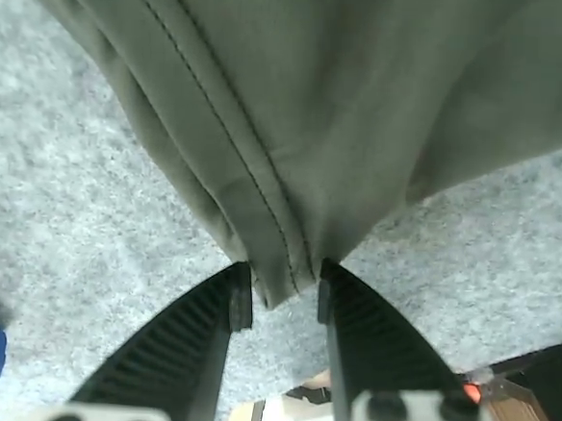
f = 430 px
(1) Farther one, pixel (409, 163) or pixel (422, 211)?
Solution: pixel (422, 211)
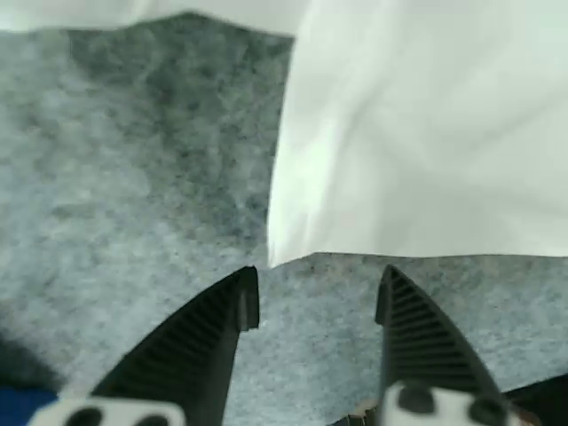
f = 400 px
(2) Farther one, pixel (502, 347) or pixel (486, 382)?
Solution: pixel (502, 347)
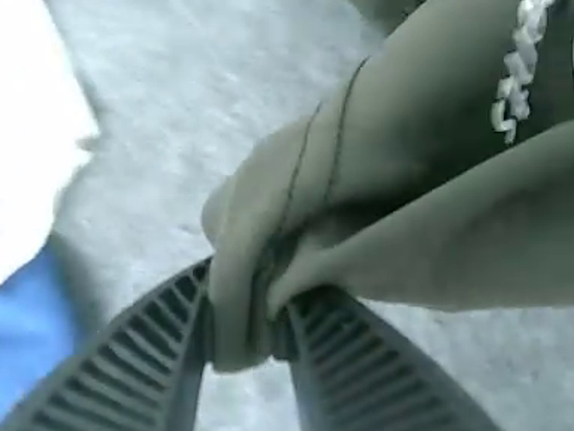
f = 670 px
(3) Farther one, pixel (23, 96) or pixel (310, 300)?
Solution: pixel (23, 96)
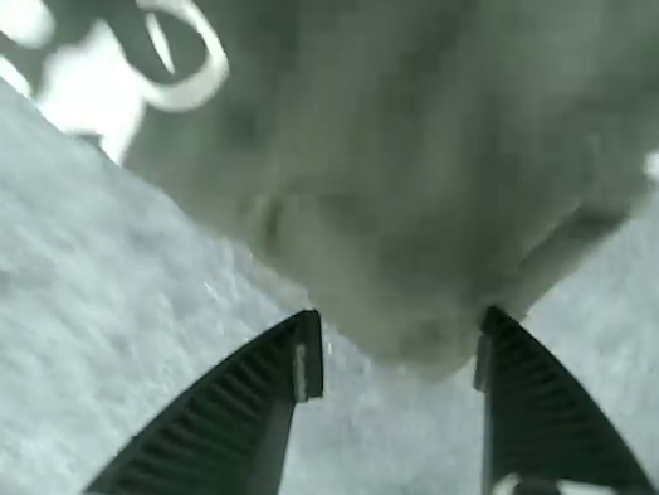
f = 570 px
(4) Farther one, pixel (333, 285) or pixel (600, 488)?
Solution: pixel (333, 285)
